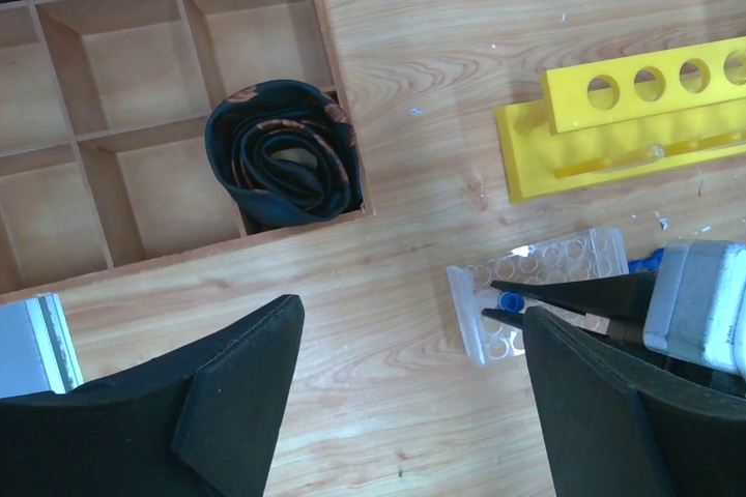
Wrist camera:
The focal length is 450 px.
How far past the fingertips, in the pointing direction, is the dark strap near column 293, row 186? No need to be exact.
0.14 metres
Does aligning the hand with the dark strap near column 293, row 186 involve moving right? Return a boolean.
False
